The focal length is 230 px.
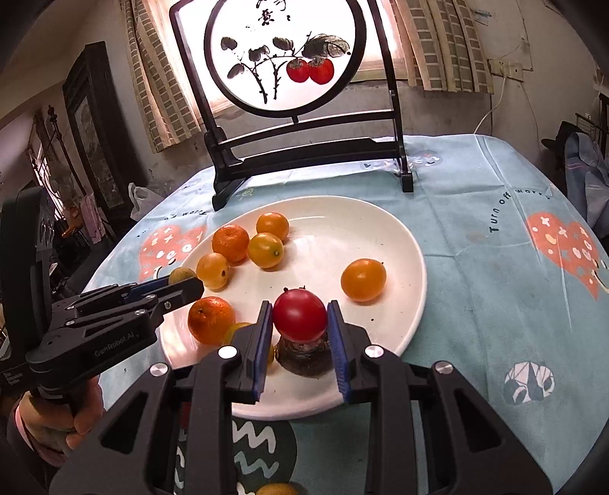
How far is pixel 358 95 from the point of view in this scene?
2.587ft

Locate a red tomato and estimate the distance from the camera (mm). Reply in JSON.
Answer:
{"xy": [300, 314], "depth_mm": 105}

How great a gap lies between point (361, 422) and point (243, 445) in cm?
8.7

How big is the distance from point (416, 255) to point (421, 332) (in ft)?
0.208

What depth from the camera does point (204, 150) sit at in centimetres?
112.9

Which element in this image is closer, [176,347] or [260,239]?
[176,347]

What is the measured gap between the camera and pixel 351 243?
250 millimetres

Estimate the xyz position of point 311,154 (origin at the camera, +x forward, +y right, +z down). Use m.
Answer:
(0.393, 0.018, -0.168)

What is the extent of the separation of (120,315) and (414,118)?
1.051 meters

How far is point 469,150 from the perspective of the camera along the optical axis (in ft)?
1.175

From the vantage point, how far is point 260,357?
0.079 metres

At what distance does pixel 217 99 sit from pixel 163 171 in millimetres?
638

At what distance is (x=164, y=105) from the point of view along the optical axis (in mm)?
859

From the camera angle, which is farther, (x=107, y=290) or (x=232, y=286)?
(x=232, y=286)

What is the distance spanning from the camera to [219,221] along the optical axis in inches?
14.41

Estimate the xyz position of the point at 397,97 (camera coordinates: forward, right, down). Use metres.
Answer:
(0.277, 0.144, -0.227)

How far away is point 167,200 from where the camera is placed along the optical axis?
54.5 centimetres

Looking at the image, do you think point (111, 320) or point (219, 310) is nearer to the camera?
point (111, 320)
